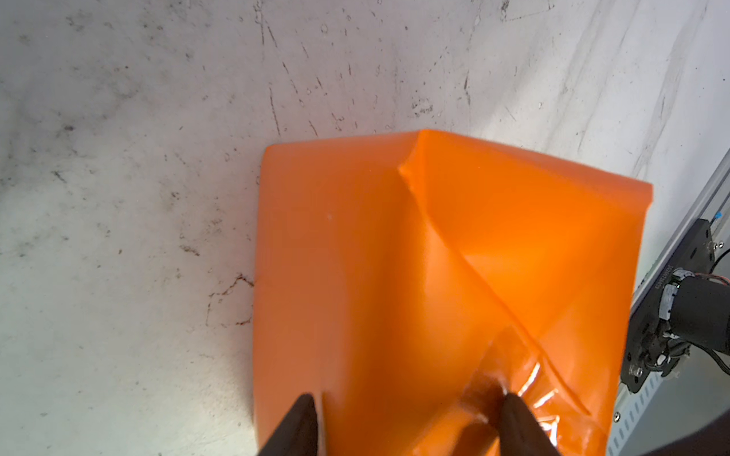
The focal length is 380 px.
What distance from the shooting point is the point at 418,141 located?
0.074m

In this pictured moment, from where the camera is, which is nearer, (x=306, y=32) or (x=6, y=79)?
(x=6, y=79)

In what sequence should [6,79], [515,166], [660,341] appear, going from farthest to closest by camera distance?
[660,341] → [6,79] → [515,166]

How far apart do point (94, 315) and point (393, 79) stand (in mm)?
165

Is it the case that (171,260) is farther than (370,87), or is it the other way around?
(370,87)

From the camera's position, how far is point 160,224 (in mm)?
171

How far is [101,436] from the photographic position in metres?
0.177

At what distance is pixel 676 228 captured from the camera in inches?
15.26

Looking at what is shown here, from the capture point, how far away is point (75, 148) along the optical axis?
154 mm

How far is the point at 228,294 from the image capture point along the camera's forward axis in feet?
0.619

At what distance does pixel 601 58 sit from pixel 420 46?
6.96 inches

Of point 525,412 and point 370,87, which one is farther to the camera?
point 370,87

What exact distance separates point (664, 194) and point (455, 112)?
0.947 feet

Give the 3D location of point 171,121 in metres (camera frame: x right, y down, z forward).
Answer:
(-0.077, -0.041, 0.165)

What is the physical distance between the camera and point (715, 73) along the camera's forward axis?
37.4cm

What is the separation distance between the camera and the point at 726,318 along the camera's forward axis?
13.04 inches

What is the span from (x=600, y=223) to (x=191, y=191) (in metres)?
0.156

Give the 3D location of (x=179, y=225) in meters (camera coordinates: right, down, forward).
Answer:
(-0.077, -0.002, 0.174)

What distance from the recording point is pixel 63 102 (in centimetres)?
15.0

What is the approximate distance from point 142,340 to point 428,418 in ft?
0.475

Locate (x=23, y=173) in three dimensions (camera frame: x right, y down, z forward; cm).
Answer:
(-11.8, -1.8, 15.0)

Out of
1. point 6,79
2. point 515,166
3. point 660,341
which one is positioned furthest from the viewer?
point 660,341

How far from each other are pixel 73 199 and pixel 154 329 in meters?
0.058
